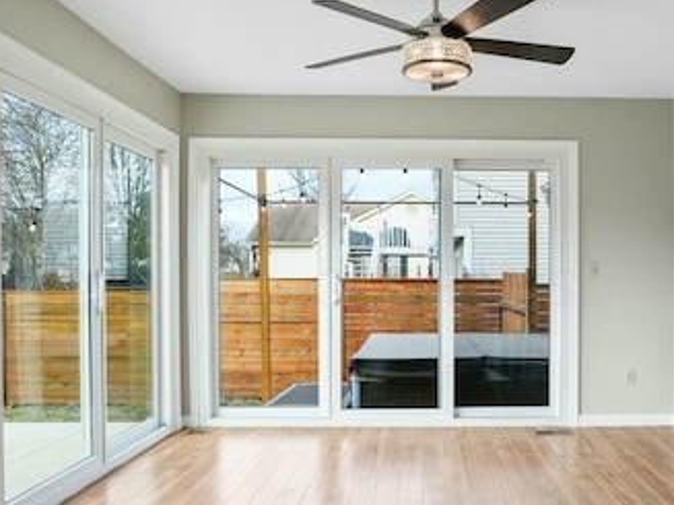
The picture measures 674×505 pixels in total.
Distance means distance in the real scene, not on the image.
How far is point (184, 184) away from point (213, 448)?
6.39 ft

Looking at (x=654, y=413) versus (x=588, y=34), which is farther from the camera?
(x=654, y=413)

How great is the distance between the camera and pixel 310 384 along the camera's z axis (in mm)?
4863

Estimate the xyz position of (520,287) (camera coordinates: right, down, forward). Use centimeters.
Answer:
(144, 27, 463)

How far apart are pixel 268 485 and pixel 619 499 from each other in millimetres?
1885

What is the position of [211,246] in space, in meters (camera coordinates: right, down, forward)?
(-0.92, -0.04, 4.97)

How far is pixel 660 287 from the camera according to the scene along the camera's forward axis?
4.39 m

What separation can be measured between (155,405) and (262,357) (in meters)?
0.81

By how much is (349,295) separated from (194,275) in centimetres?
116

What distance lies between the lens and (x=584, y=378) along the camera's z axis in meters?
4.43

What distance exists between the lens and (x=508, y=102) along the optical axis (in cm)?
460

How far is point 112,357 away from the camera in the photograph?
160 inches

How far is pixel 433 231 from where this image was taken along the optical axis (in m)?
4.74

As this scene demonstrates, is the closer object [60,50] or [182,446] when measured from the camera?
[60,50]

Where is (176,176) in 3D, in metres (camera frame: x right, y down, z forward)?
(-1.13, -0.55, 4.83)

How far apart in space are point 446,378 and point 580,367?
1.03 meters

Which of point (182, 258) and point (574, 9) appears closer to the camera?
point (574, 9)

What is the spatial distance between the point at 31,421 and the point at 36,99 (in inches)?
61.6

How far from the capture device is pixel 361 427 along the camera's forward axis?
4673 millimetres

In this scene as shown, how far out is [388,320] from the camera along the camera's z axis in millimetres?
4752

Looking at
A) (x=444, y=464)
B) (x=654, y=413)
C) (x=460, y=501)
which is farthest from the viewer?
(x=654, y=413)

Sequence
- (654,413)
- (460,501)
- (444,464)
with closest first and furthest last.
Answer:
(460,501), (444,464), (654,413)

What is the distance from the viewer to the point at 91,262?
3.81 meters
